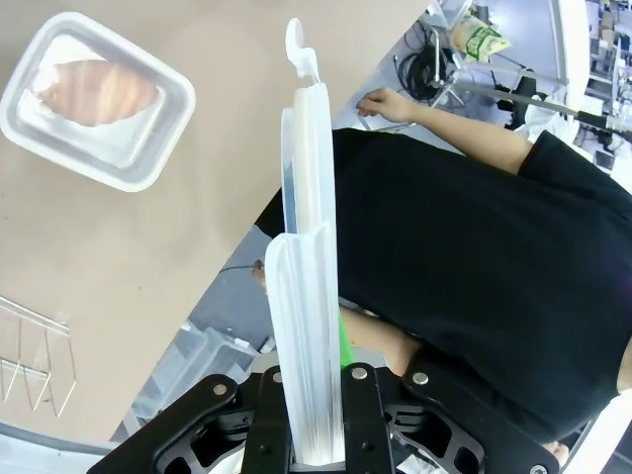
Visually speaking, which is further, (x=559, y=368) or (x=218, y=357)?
(x=218, y=357)

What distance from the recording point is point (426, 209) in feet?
1.768

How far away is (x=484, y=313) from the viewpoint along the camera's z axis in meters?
0.447

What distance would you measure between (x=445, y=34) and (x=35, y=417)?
92.37 inches

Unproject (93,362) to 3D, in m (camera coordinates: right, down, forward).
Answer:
(-0.316, 0.176, 0.436)

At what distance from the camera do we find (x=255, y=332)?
194.6cm

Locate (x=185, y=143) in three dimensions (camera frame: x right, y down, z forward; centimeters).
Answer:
(-16.0, -11.6, 42.5)

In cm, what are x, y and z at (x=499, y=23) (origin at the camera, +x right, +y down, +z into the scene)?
(135.4, -158.9, 217.1)

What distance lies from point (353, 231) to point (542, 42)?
11.190 ft

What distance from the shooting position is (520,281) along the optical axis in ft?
1.418

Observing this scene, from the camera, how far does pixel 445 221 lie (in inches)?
20.31

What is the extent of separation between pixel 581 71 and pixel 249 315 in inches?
93.21

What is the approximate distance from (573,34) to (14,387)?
237.4 centimetres

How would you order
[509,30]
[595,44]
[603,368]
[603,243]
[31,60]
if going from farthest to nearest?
[595,44] > [509,30] > [603,243] > [603,368] > [31,60]

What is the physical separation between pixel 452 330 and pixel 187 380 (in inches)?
59.11

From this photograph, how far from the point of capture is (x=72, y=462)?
132.9 cm

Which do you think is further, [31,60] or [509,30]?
[509,30]

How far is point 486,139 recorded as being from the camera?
57.5cm

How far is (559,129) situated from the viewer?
85.30 inches

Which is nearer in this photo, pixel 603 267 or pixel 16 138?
pixel 16 138

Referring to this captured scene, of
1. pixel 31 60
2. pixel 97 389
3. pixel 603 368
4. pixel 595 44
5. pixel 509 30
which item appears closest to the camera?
pixel 31 60

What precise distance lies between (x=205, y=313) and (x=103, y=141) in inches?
56.79

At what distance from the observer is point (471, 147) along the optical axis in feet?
1.956
